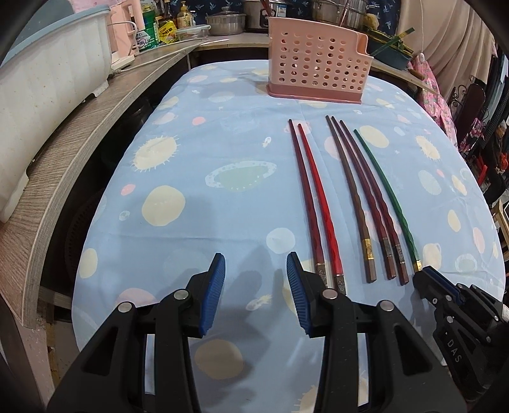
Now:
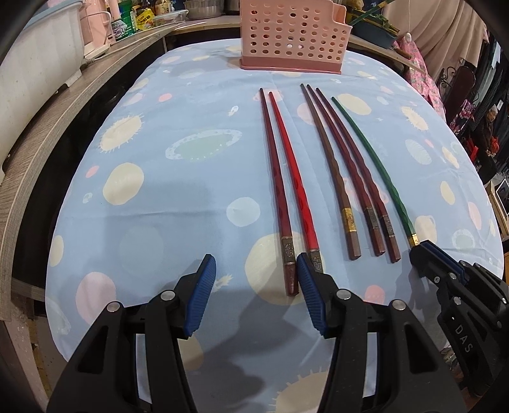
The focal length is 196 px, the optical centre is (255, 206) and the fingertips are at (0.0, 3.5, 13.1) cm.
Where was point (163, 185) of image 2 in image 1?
[205, 211]
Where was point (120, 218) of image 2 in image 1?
[161, 240]
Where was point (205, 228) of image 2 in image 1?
[247, 254]
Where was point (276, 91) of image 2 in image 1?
[305, 122]
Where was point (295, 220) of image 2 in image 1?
[324, 249]
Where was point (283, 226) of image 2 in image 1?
[317, 254]
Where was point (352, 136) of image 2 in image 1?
[371, 170]
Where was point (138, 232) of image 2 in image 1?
[182, 255]
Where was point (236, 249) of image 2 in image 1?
[275, 273]
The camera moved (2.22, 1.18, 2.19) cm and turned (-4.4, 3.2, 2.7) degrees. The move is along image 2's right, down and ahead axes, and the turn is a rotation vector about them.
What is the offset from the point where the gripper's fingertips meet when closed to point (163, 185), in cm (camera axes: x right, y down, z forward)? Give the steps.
In image 1: (205, 211)
Lens distortion: too large to triangulate
Depth by eye ≈ 15.2 cm
Right of the camera ≈ -7.8 cm
Down from the camera ≈ -1.7 cm
Offset = (right, down, depth) - fingertips = (-7.8, -1.7, 15.2) - (0.0, 3.5, 13.1) = (-7.8, -5.2, 2.1) cm
Would the fingertips close on that exact spot? no
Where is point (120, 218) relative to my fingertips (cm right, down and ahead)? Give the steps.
In image 1: (161, 240)
Lens distortion: too large to triangulate
Depth by eye ≈ 13.6 cm
Right of the camera ≈ -11.3 cm
Down from the camera ≈ 1.1 cm
Offset = (right, down, depth) - fingertips = (-11.3, 1.1, 13.6) - (0.0, 3.5, 13.1) = (-11.3, -2.4, 0.5) cm
Would the fingertips close on that exact spot? no
